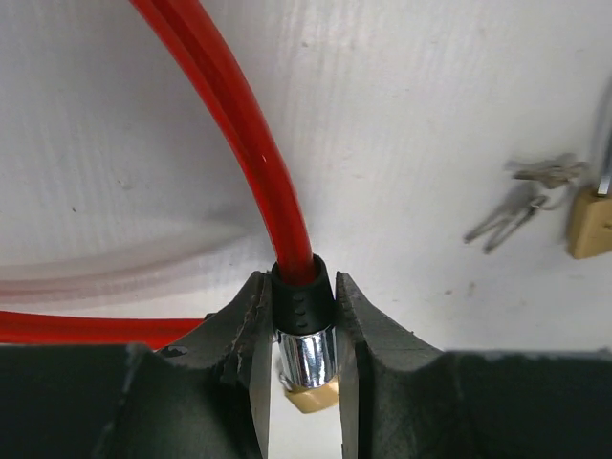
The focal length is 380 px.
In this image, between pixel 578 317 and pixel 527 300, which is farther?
pixel 578 317

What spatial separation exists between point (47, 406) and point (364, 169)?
0.141 metres

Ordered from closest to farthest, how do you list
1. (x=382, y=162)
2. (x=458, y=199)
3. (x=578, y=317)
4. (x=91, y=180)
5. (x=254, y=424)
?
1. (x=254, y=424)
2. (x=91, y=180)
3. (x=382, y=162)
4. (x=458, y=199)
5. (x=578, y=317)

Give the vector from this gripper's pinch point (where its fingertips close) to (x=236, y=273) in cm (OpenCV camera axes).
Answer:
(-3.3, 0.1, 2.7)

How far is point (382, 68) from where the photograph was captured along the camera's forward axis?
0.434ft

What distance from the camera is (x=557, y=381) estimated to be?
0.103ft

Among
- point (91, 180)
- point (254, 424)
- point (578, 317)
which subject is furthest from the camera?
point (578, 317)

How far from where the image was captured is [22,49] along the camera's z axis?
0.104 metres

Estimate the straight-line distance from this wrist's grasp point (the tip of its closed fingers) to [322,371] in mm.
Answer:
36

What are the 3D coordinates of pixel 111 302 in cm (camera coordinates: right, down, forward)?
(-8.9, 3.2, 16.9)

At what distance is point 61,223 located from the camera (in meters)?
0.139

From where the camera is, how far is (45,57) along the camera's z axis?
107 mm

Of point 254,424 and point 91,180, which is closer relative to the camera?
point 254,424

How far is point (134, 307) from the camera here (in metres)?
0.174

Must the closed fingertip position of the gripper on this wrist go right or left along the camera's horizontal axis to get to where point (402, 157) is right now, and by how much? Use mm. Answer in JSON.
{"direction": "right", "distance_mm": 40}

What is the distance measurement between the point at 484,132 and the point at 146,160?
137 mm

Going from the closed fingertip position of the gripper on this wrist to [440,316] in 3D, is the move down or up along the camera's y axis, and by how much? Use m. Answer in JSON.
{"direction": "down", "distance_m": 0.036}

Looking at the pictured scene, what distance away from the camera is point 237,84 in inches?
3.69

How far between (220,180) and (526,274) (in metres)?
0.201

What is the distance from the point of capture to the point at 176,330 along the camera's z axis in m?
0.150

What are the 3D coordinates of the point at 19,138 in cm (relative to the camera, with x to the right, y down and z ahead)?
(-9.1, -3.0, 11.8)

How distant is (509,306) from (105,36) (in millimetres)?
269

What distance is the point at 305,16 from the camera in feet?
0.382

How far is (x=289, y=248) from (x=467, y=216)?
11.3 centimetres

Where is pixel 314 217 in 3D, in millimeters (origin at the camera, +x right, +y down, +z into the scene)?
(3, -7, 167)

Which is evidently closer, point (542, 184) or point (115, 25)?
point (115, 25)

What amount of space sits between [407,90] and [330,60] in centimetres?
3.3
